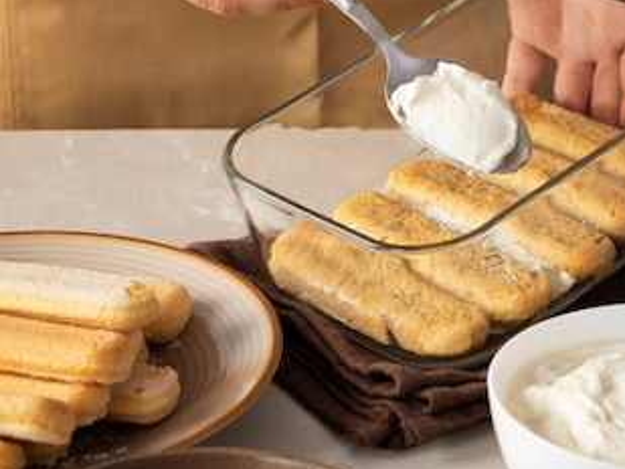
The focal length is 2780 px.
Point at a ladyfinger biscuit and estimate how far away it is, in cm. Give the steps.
Location: (514, 231)
Endpoints: (391, 170), (609, 263)
Size in the image = sqrt((609 - 391)^2 + (263 - 170)^2) = 237 px
Actual size ≈ 9.4 cm
Depth = focal length * actual size / size in the image = 2780 * 9.4 / 237 = 110.3 cm
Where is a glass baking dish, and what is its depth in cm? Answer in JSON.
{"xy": [494, 215], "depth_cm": 109.8}
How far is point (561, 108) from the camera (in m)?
1.202
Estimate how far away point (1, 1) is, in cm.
142.7
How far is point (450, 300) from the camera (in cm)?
105.4
